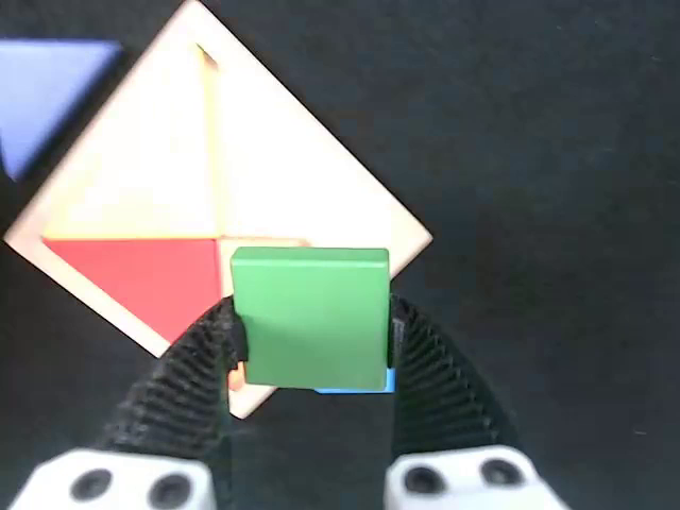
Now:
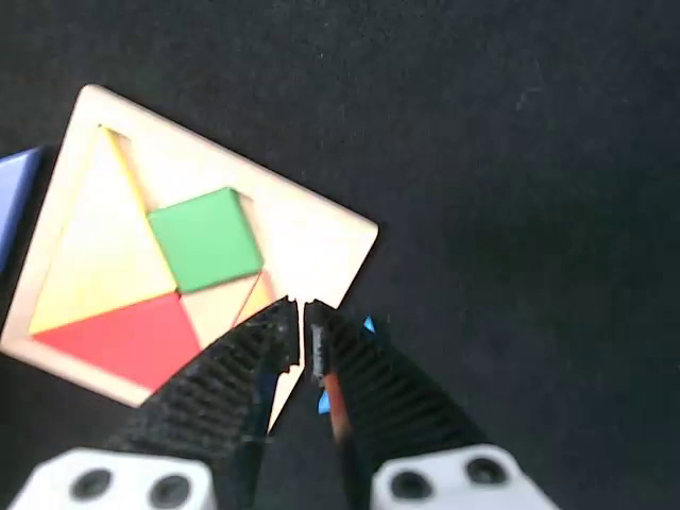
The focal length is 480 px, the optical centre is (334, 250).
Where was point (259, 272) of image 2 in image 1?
[299, 239]
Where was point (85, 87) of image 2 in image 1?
[195, 2]
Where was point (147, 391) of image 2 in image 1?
[145, 330]
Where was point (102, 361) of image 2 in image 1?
[109, 287]
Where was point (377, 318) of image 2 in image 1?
hidden
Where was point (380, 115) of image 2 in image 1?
[471, 128]
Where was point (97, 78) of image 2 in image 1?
out of view
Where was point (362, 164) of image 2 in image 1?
[438, 169]
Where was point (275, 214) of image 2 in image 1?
[338, 191]
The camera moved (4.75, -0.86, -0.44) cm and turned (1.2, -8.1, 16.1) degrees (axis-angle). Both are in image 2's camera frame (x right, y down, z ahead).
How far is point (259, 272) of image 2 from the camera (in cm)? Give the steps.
In image 1: (299, 239)
Lens distortion: small
Without the rotation = (299, 239) rotated by (-1.2, 8.1, -16.1) degrees = (366, 250)
Parallax in x = 366 - 259 = 107 px
Pixels from centre = 366 - 334 = 32 px
Depth = (focal length × move right - pixels from centre × move ahead) / parallax = (480 × 4.75 - 32 × (-0.44)) / 107 = (2280 - (-14.08)) / 107 = 2294.08 / 107 = 21.4 cm
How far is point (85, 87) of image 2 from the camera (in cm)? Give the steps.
In image 1: (195, 2)
Lens distortion: small
Without the rotation = (195, 2) rotated by (-1.2, 8.1, -16.1) degrees = (208, 60)
Parallax in x = 208 - 85 = 123 px
Pixels from centre = 208 - 334 = -126 px
Depth = (focal length × move right - pixels from centre × move ahead) / parallax = (480 × 4.75 - (-126) × (-0.44)) / 123 = (2280 - 55.44) / 123 = 2224.56 / 123 = 18.1 cm
